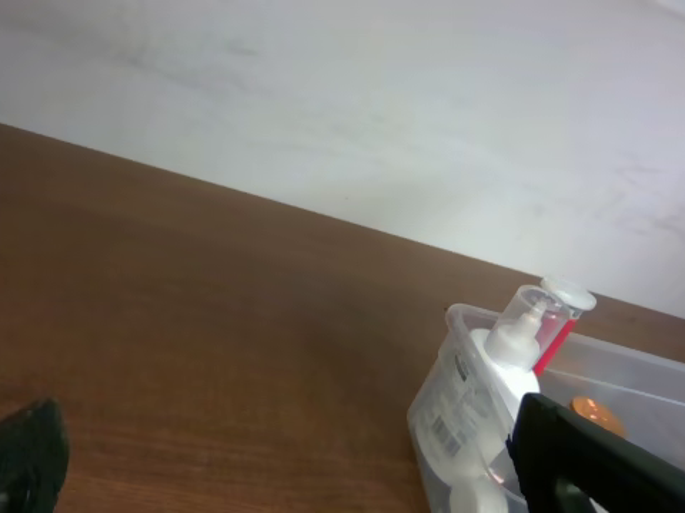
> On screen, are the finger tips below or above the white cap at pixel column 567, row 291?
Below.
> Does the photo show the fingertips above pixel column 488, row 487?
Yes.
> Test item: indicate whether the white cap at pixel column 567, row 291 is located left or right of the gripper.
Right.
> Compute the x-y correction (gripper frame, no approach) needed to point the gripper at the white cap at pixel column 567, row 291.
17.5 centimeters right / 7.7 centimeters down.
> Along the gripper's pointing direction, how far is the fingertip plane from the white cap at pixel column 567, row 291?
18.4 centimeters.
